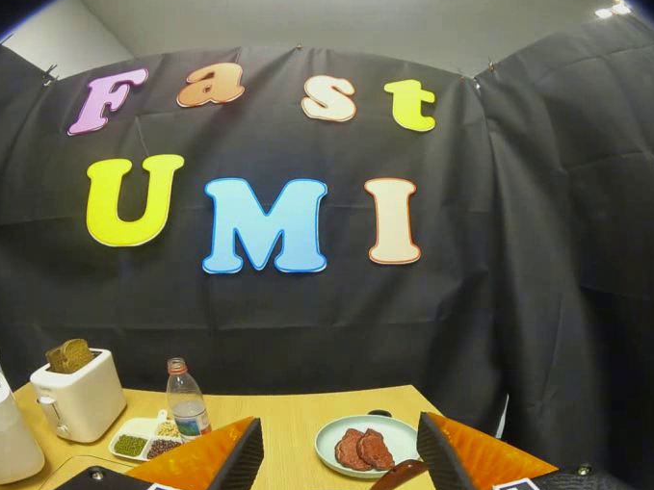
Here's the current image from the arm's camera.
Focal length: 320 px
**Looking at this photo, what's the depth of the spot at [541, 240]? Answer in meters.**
0.775 meters

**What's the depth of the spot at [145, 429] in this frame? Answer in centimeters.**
44.0 centimeters

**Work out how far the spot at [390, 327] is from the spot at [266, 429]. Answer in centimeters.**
50.2 centimeters

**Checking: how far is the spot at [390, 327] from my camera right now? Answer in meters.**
0.873 meters

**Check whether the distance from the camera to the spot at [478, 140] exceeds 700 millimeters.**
yes

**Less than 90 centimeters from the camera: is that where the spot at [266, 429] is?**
yes

